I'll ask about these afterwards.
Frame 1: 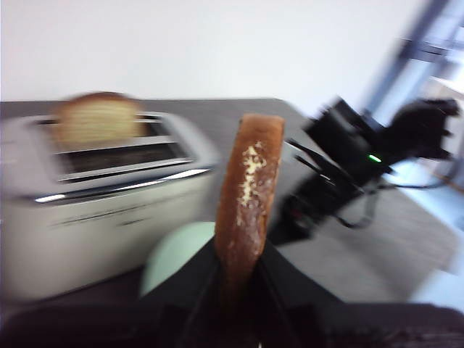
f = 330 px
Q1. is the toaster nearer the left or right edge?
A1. Left.

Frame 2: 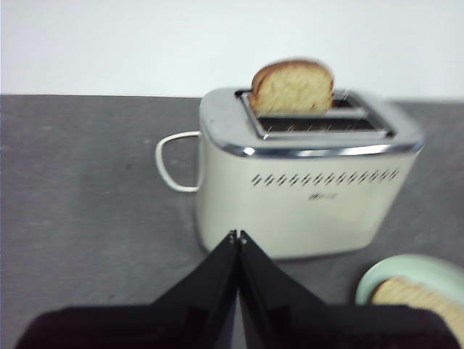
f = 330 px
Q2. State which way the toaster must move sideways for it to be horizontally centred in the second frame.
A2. Left.

